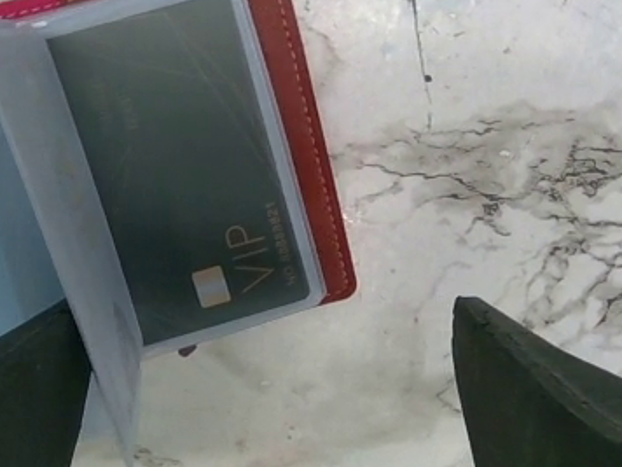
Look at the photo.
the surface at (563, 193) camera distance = 228 mm
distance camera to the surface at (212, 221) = 183 mm
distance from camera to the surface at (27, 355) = 113 mm
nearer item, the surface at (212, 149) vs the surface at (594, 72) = the surface at (212, 149)
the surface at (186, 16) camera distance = 167 mm
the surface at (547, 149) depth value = 222 mm
